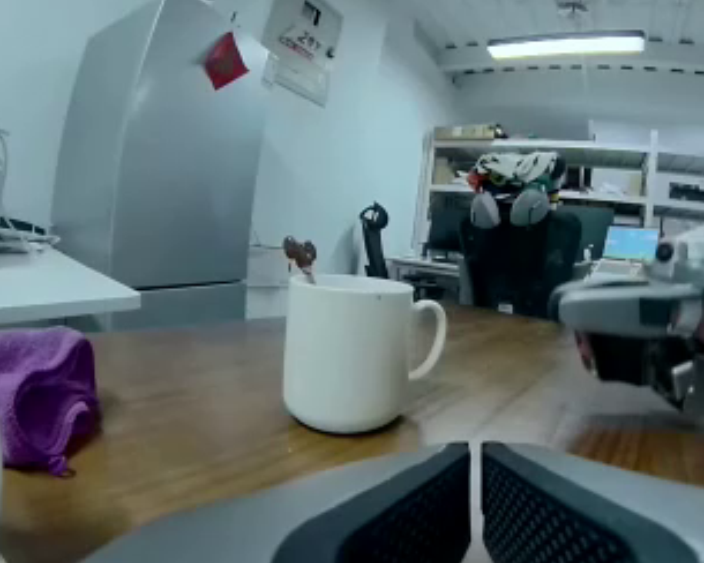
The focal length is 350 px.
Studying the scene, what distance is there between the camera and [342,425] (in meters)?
0.22

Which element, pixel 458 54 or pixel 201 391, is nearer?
pixel 201 391

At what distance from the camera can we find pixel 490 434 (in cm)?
21.2

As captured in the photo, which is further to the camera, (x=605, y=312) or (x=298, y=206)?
(x=298, y=206)

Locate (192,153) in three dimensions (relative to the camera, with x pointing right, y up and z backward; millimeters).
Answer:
(-490, 370, -1057)

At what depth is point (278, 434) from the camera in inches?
8.72

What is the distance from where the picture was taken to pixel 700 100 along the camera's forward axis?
167.9cm

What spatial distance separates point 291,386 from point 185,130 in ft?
3.41

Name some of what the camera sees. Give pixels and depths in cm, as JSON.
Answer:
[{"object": "mug", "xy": [347, 354], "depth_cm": 21.7}]

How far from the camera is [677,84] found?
179.1 cm

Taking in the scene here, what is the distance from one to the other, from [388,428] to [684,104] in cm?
339.2

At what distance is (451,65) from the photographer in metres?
2.84

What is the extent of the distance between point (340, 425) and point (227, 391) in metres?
0.11

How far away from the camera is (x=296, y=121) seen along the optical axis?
1.79 metres

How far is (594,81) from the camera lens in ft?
7.47

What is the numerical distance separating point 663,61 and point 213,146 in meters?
3.14

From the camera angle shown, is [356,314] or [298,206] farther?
[298,206]

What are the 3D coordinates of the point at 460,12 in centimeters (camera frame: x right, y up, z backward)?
(69.4, 218.8, -232.9)
